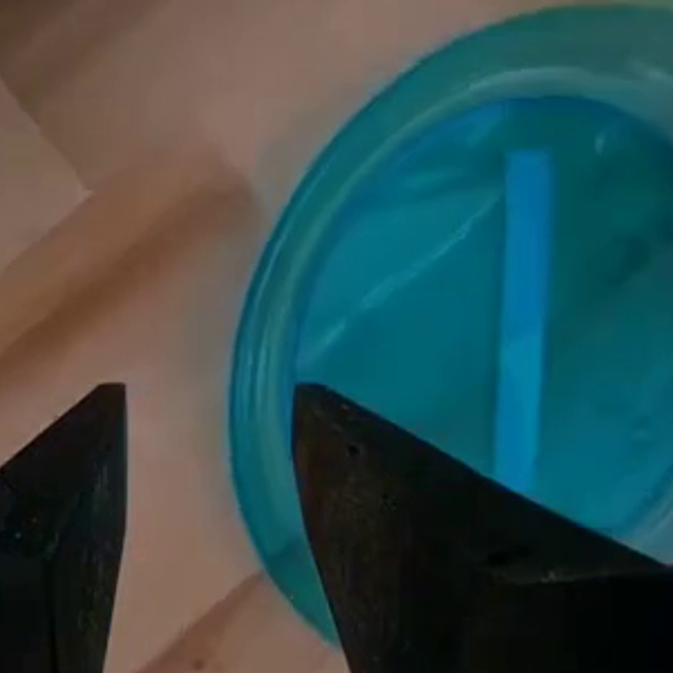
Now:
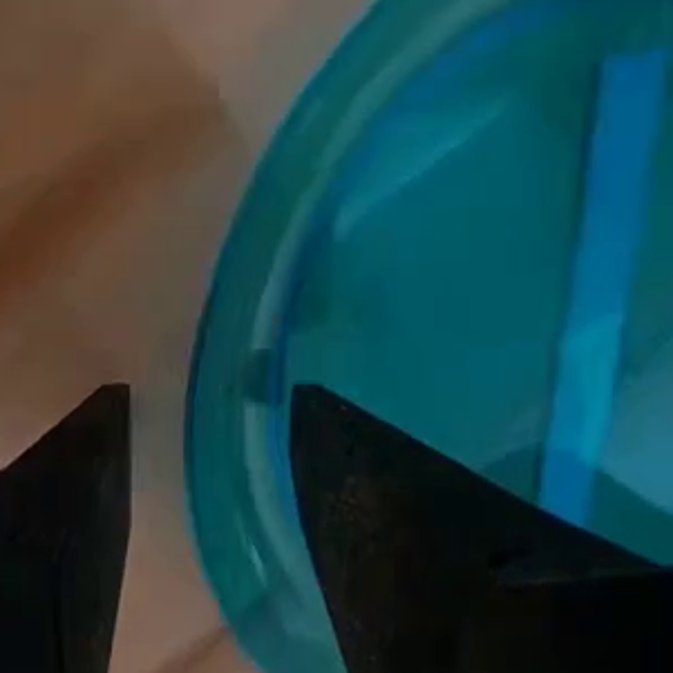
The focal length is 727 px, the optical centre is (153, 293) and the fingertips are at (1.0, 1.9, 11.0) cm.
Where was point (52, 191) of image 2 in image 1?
[134, 248]
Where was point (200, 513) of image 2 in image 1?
[239, 476]
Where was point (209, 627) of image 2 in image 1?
[245, 574]
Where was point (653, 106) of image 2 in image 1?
[548, 184]
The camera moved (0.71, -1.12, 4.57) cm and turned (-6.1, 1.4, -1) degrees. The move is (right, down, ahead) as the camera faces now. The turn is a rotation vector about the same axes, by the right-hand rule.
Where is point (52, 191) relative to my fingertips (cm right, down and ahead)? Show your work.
Match in image 1: (134, 248)
Lens distortion: small
Corrected for the turn = (134, 248) rotated by (6.1, -1.4, 1) degrees = (117, 169)
Disparity in x = 117 - 52 = 65 px
Pixels from centre = 117 - 153 = -36 px
Depth = (focal length * move right - pixels from centre * move ahead) / disparity = (727 * 0.71 - (-36) * 4.57) / 65 = (516.17 - (-164.52)) / 65 = 680.69 / 65 = 10.5 cm
Right of the camera = (x - centre x) * depth / focal length = (52 - 153) * 10.5 / 727 = -1.5 cm
Down from the camera = (y - centre y) * depth / focal length = (191 - 293) * 10.5 / 727 = -1.5 cm
Offset = (right, down, depth) - fingertips = (-1.5, -1.5, 10.5) - (1.0, 1.9, 11.0) = (-2.5, -3.4, -0.5) cm
Between the fingers? no
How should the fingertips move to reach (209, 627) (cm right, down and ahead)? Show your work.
Match in image 1: (245, 574)
Lens distortion: small
Corrected for the turn = (245, 574) rotated by (6.1, -1.4, 1) degrees = (220, 489)
Disparity in y = 489 - 627 = -138 px
Pixels from centre = 489 - 293 = 196 px
Depth = (focal length * move down - pixels from centre * move ahead) / disparity = (727 * (-1.12) - 196 * 4.57) / (-138) = (-814.24 - 895.72) / (-138) = -1709.96 / (-138) = 12.4 cm
Right of the camera = (x - centre x) * depth / focal length = (209 - 153) * 12.4 / 727 = 1.0 cm
Down from the camera = (y - centre y) * depth / focal length = (627 - 293) * 12.4 / 727 = 5.7 cm
Offset = (right, down, depth) - fingertips = (1.0, 5.7, 12.4) - (1.0, 1.9, 11.0) = (0.0, 3.8, 1.4) cm
Between the fingers? no
